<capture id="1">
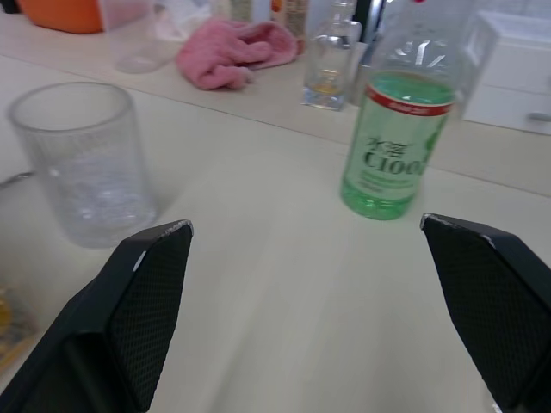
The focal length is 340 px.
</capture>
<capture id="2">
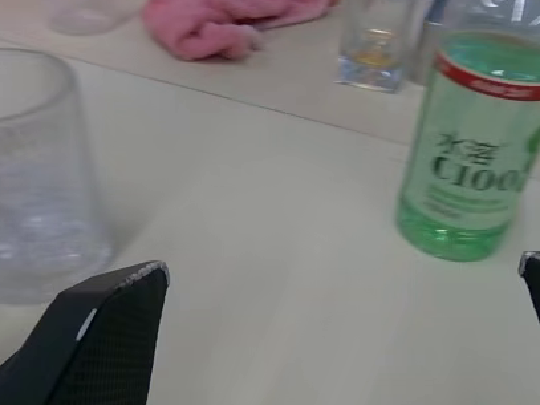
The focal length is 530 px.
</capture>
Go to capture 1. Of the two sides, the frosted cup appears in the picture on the left.
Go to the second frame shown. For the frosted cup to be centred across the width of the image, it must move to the right.
